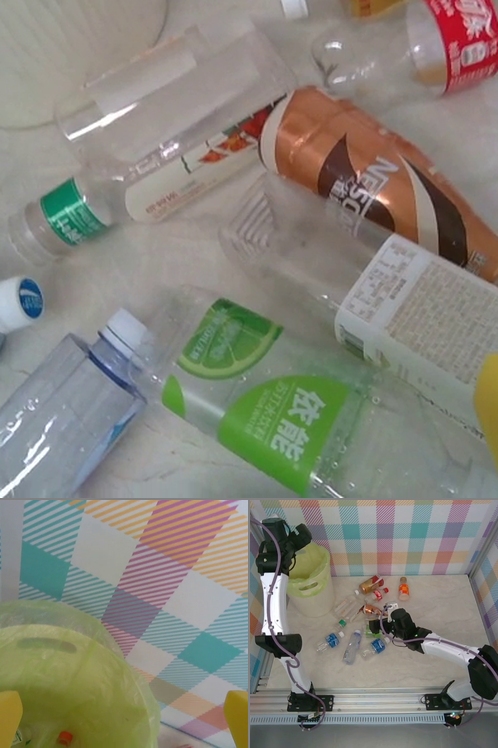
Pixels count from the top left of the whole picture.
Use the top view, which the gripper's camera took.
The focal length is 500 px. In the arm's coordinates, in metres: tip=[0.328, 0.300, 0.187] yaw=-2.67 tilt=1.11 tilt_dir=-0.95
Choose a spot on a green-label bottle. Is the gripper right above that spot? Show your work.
Green-label bottle: pixel (281, 429)
Spot straight below the gripper: (315, 468)
Offset right in the image ≈ -0.011 m
Offset up in the image ≈ 0.014 m
Image right, in the arm's axes = (cos(yaw), sin(yaw)) = (cos(-2.67), sin(-2.67)) = (-0.891, -0.454)
Image up, in the arm's axes = (-sin(yaw), cos(yaw)) = (0.454, -0.891)
Move = offset right × image right + offset up × image up = -0.011 × (-0.891, -0.454) + 0.014 × (0.454, -0.891) = (0.016, -0.007) m
New position = tip + move = (0.328, 0.300) + (0.016, -0.007) = (0.344, 0.293) m
Length of the move = √(0.016² + (-0.007)²) = 0.017 m
Lined up (within 0.02 m)? 0.017 < 0.02, so yes
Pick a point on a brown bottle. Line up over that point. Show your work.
Brown bottle: pixel (388, 188)
Spot straight below the gripper: (315, 468)
Offset right in the image ≈ 0.049 m
Offset up in the image ≈ 0.115 m
Image right, in the arm's axes = (cos(yaw), sin(yaw)) = (cos(-2.67), sin(-2.67)) = (-0.891, -0.454)
Image up, in the arm's axes = (-sin(yaw), cos(yaw)) = (0.454, -0.891)
Move = offset right × image right + offset up × image up = 0.049 × (-0.891, -0.454) + 0.115 × (0.454, -0.891) = (0.009, -0.125) m
New position = tip + move = (0.328, 0.300) + (0.009, -0.125) = (0.337, 0.175) m
Length of the move = √(0.009² + (-0.125)²) = 0.125 m
Lined up before moving (within 0.02 m)? 0.125 ≥ 0.02, so no
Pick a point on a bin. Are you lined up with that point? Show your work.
Bin: pixel (8, 4)
Spot straight below the gripper: (315, 468)
Offset right in the image ≈ -0.164 m
Offset up in the image ≈ 0.275 m
Image right, in the arm's axes = (cos(yaw), sin(yaw)) = (cos(-2.67), sin(-2.67)) = (-0.891, -0.454)
Image up, in the arm's axes = (-sin(yaw), cos(yaw)) = (0.454, -0.891)
Move = offset right × image right + offset up × image up = -0.164 × (-0.891, -0.454) + 0.275 × (0.454, -0.891) = (0.271, -0.171) m
New position = tip + move = (0.328, 0.300) + (0.271, -0.171) = (0.599, 0.129) m
Length of the move = √(0.271² + (-0.171)²) = 0.320 m
Lined up (within 0.02 m)? 0.320 ≥ 0.02, so no
